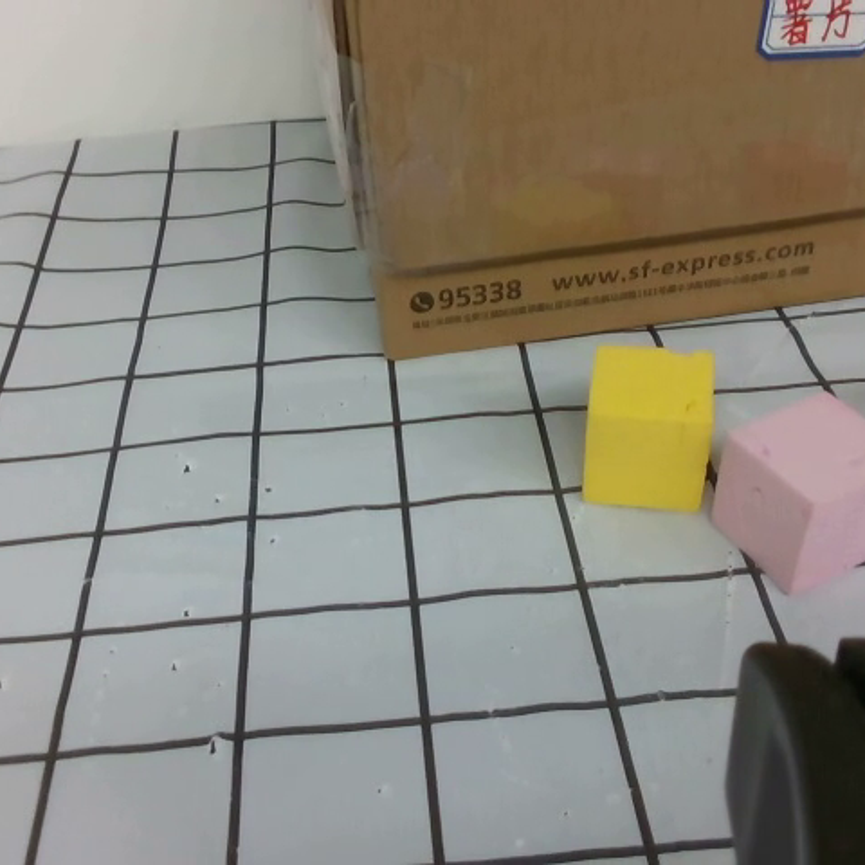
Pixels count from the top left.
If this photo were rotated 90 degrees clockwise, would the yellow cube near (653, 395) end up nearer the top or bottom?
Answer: Bottom
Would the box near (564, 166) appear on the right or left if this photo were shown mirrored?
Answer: Left
